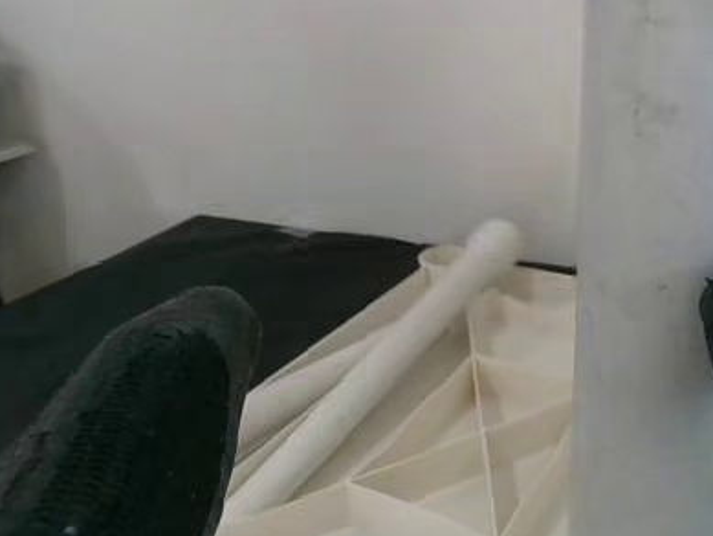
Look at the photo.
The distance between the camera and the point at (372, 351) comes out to 58.5 cm.
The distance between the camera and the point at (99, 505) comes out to 6.4 cm.
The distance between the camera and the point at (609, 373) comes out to 10.8 cm.
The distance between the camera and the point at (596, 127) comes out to 10.1 cm.
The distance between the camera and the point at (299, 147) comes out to 88.4 cm.
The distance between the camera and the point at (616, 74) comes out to 9.6 cm.
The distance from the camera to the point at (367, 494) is 46.0 cm.
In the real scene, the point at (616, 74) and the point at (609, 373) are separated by 4.3 cm, point to point.
